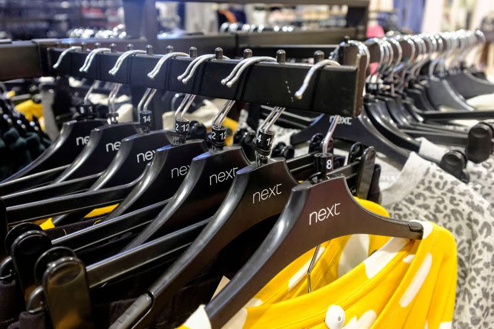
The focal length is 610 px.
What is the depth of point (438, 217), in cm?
78.6
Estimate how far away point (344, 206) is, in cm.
60.2
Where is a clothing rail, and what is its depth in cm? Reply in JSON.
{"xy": [215, 70], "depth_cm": 61.2}
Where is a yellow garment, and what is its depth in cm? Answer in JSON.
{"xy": [361, 290], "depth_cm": 62.5}
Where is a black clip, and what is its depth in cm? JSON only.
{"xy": [28, 257], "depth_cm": 52.8}
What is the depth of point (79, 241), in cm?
58.2
